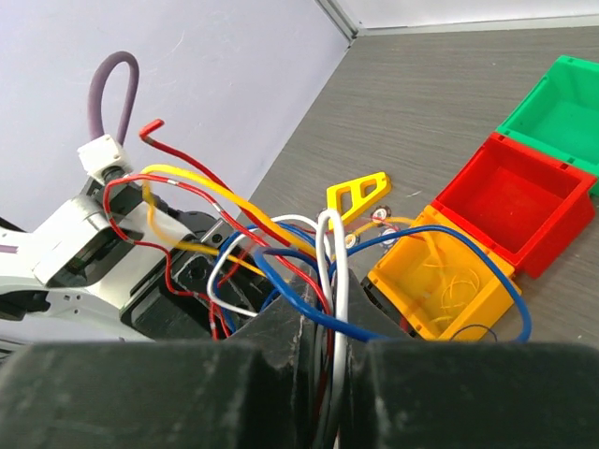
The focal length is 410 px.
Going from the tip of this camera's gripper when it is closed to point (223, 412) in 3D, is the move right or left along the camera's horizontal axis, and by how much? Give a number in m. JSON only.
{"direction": "left", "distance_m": 0.017}

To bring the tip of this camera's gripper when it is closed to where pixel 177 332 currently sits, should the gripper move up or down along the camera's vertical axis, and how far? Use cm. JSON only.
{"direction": "down", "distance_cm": 4.4}

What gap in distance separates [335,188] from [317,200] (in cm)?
5.8

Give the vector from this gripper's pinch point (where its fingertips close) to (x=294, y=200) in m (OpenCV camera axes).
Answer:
(-0.019, -0.067, 0.698)

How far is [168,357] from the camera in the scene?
0.04 metres

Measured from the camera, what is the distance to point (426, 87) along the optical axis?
28.63 inches

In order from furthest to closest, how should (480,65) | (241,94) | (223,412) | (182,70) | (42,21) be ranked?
(241,94), (182,70), (42,21), (480,65), (223,412)

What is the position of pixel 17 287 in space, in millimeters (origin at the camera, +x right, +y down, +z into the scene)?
(-285, 64, 435)

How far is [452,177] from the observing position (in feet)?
1.96

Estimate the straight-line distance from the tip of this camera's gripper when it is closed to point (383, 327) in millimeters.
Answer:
63

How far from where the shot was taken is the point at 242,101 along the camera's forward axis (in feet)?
3.17

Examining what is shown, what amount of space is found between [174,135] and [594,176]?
0.80 m

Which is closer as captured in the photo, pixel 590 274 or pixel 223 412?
pixel 223 412

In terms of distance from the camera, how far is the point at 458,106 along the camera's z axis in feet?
2.14

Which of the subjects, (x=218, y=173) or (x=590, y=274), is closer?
(x=590, y=274)

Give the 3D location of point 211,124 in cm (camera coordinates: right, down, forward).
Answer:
(-20.0, -22.9, 94.9)

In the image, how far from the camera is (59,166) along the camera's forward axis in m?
0.83

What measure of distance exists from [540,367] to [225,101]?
0.98 meters

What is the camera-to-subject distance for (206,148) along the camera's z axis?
0.96 m

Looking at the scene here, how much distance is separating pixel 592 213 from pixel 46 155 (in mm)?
905

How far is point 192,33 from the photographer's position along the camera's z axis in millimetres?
863

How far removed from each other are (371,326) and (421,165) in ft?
1.99

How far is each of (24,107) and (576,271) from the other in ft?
2.99

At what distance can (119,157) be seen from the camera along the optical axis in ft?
0.74

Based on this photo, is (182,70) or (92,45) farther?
(182,70)

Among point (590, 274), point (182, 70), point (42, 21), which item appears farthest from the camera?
point (182, 70)

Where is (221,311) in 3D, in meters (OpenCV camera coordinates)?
(-0.044, 0.049, 0.235)
